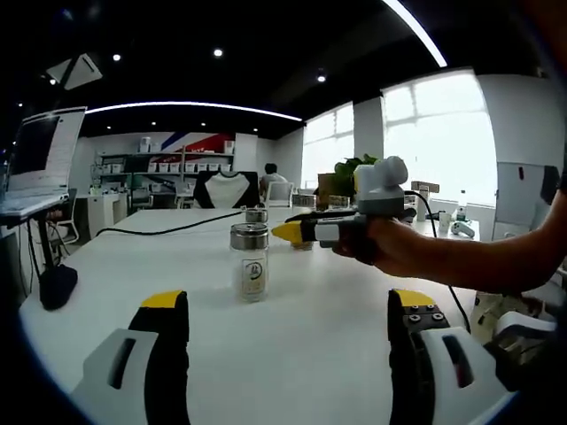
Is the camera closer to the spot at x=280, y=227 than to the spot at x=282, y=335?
no
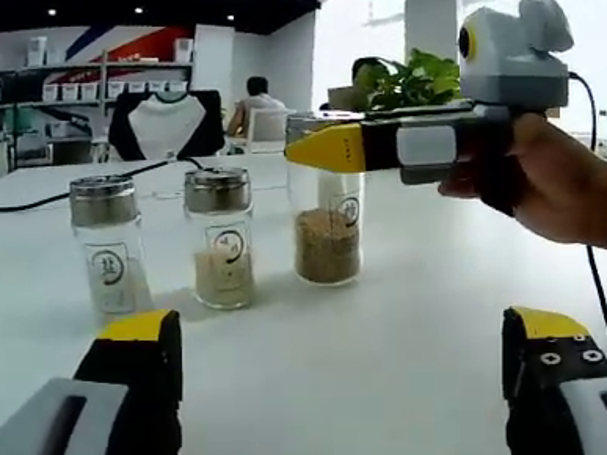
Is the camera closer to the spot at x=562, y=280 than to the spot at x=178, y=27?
yes
